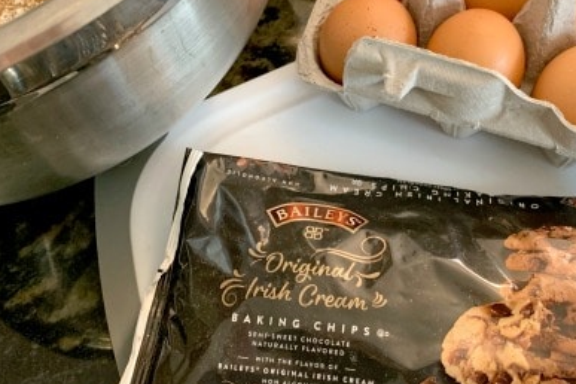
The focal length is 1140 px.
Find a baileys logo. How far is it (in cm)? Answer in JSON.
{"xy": [316, 215], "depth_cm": 45.6}
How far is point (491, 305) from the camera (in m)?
0.433
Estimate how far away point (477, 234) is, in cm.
45.1
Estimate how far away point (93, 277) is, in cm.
48.1
